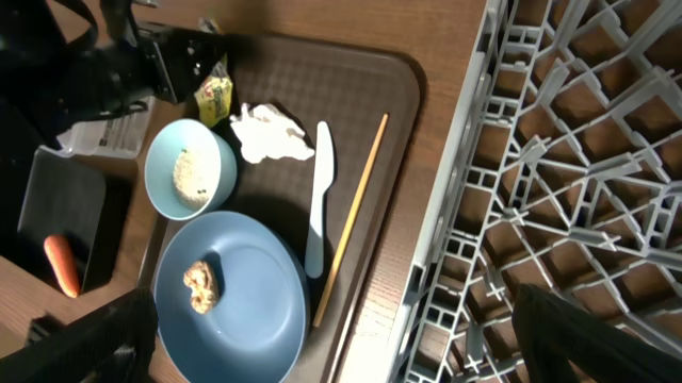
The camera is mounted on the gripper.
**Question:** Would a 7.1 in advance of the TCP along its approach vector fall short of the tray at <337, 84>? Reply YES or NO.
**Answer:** YES

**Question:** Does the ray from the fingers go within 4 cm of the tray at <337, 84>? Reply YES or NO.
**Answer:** YES

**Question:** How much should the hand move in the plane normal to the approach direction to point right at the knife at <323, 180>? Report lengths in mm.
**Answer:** The sideways and vertical offset from the gripper's axis to the knife at <323, 180> is 18 mm to the left and 77 mm down.

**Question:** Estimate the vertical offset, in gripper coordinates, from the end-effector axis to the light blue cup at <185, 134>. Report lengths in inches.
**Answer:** The gripper's vertical error to the light blue cup at <185, 134>, expressed in its own frame, is 1.7 in down.

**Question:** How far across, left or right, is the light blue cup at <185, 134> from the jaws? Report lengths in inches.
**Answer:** For the light blue cup at <185, 134>: 7.5 in to the left.

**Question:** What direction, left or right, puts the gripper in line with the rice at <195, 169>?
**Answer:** Left, as far as I can tell.

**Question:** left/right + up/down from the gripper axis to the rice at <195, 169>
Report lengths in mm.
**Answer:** The in-plane displacement from the gripper axis to the rice at <195, 169> amounts to 183 mm to the left and 88 mm down.

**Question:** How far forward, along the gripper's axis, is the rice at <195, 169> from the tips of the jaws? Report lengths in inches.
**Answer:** It's 13.3 in.

